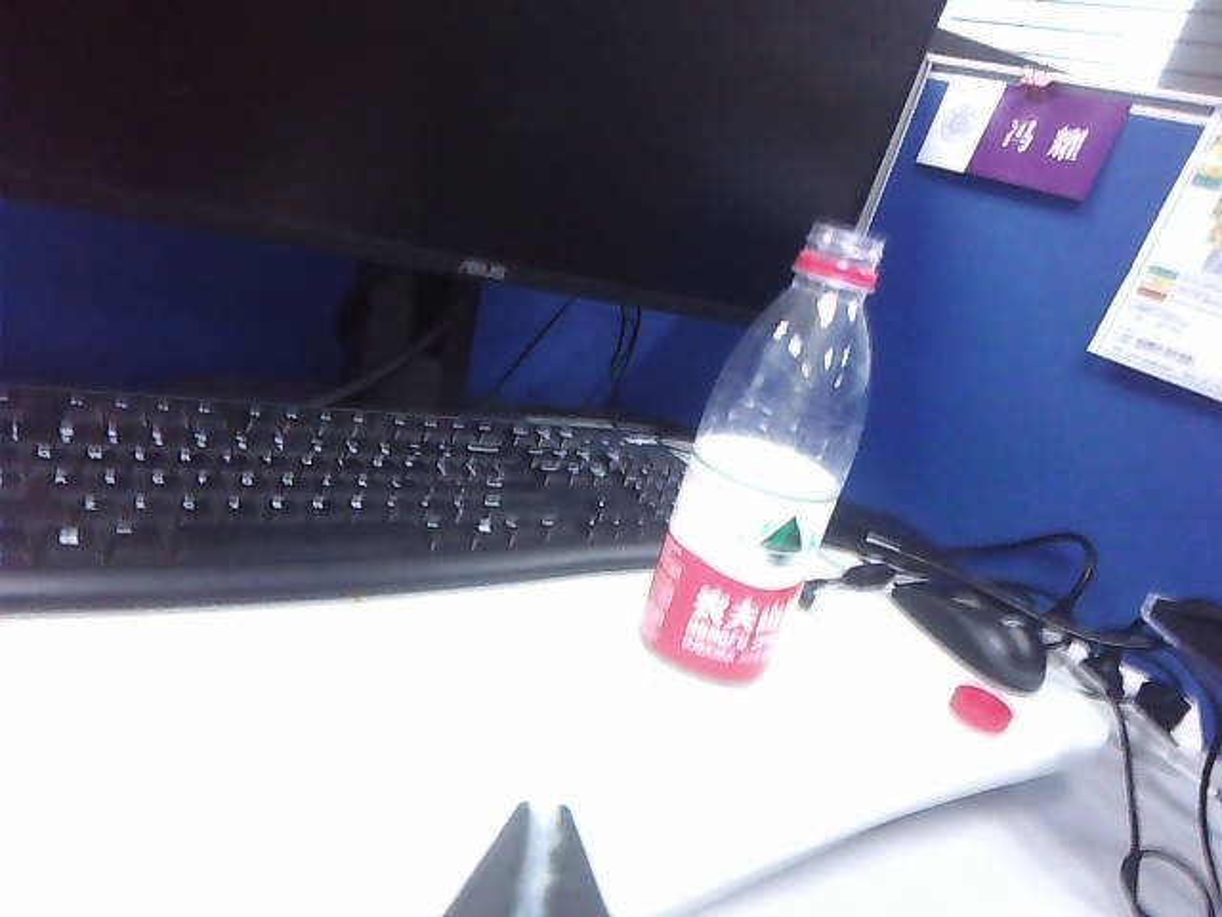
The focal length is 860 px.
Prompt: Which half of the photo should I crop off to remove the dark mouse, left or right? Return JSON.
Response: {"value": "right"}

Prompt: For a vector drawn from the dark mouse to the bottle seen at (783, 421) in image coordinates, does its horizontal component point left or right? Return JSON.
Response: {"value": "left"}

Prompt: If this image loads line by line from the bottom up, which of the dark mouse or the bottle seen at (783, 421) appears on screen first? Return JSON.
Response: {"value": "the dark mouse"}

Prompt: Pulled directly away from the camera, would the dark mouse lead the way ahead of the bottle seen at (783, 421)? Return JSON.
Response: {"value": "yes"}

